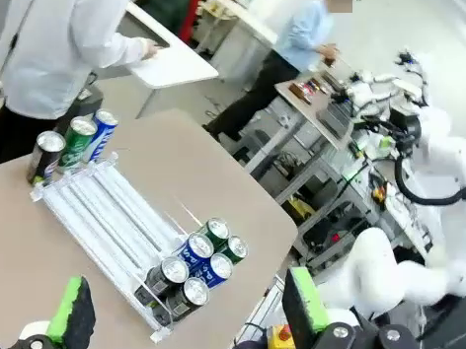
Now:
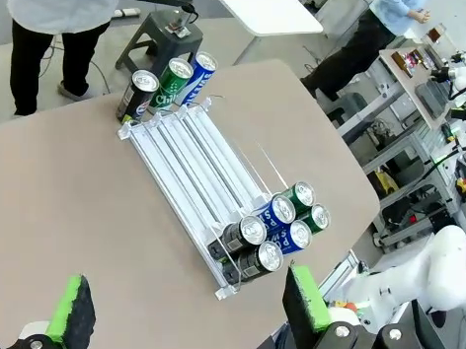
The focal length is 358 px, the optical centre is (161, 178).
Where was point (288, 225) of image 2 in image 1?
[208, 259]
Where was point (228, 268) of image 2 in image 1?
[158, 311]
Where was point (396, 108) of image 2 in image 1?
[301, 138]
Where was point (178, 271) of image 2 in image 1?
[109, 321]
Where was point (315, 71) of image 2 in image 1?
[219, 117]
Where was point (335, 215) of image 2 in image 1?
[252, 243]
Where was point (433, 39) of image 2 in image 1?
[328, 64]
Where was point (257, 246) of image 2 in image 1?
[181, 284]
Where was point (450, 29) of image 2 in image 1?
[344, 52]
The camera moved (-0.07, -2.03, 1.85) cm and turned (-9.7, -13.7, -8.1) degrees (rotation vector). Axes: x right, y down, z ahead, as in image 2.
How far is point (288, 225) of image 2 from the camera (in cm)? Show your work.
Match in image 1: (208, 259)
Lens distortion: too large to triangulate
Depth by eye: about 59.6 cm
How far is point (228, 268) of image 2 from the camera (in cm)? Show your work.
Match in image 1: (158, 311)
Lens distortion: too large to triangulate
Depth by eye: about 63.1 cm
